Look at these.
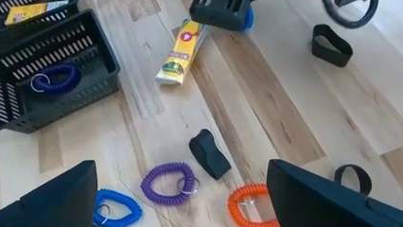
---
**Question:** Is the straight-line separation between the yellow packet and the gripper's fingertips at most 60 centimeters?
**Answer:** Yes

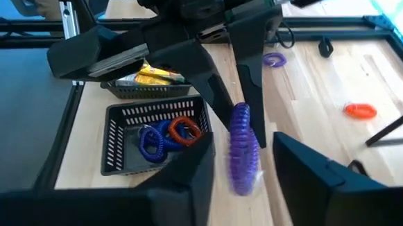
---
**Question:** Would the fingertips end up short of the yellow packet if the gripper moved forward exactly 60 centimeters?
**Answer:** No

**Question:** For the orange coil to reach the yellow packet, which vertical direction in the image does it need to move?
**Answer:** Up

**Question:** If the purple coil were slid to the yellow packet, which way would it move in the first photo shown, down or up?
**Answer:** Up

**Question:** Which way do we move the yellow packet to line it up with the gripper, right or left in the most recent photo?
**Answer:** Right

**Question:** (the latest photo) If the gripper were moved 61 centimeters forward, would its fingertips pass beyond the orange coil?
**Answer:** Yes

